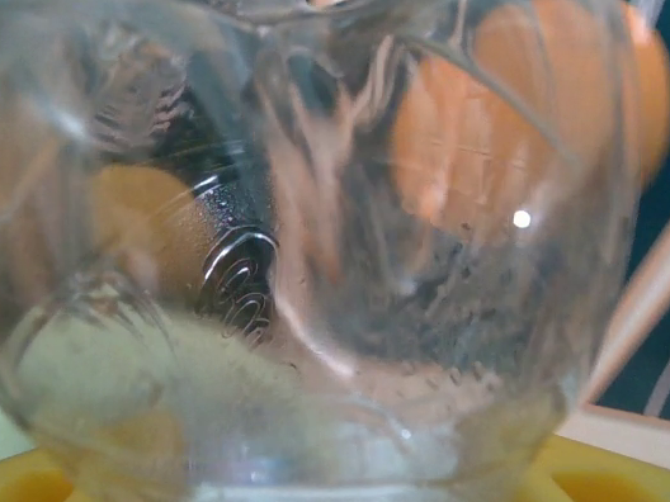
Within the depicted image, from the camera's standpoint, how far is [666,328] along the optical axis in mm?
532

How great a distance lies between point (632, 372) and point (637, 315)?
88mm

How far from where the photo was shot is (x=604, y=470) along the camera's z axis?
7.2 cm

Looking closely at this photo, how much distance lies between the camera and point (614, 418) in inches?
24.39

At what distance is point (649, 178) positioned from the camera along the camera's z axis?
17.37 inches

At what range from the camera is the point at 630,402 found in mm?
602

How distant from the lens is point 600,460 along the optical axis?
0.073 meters

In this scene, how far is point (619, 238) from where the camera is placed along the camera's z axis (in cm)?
46.9

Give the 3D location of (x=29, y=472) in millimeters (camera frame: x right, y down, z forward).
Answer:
(-44, 32, 70)

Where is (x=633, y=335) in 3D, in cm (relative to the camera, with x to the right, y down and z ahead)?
(31.8, 9.0, 54.3)

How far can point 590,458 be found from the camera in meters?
0.074

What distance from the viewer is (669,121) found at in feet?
1.351

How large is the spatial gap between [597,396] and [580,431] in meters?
0.068

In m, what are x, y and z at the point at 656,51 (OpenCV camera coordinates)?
(0.240, -0.150, 0.384)

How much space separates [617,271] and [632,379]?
0.549 feet
